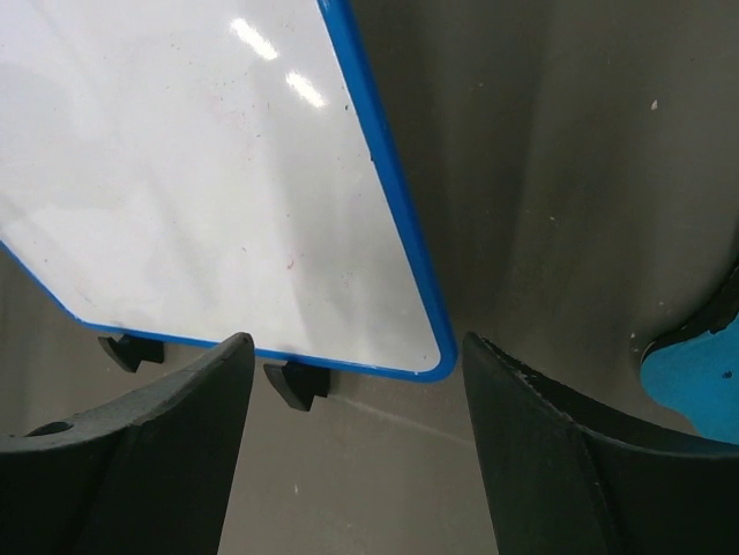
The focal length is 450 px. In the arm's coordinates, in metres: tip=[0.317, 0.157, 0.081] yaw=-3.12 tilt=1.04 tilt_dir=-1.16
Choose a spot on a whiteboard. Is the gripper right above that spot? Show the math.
Whiteboard: at (196, 197)
Spot straight below the gripper: (393, 338)
Error right in the image ≈ -0.060 m
Error up in the image ≈ 0.051 m
Image right, in the arm's axes = (cos(yaw), sin(yaw)) = (cos(-3.12), sin(-3.12)) = (-1.000, -0.022)
Image up, in the arm's axes = (-sin(yaw), cos(yaw)) = (0.022, -1.000)
Move = error right × image right + error up × image up = -0.060 × (-1.000, -0.022) + 0.051 × (0.022, -1.000) = (0.061, -0.050) m
Target = tip + move = (0.317, 0.157) + (0.061, -0.050) = (0.378, 0.107) m
Length of the move = √(0.061² + (-0.050)²) = 0.079 m
Lined up (within 0.02 m)? 0.079 ≥ 0.02, so no
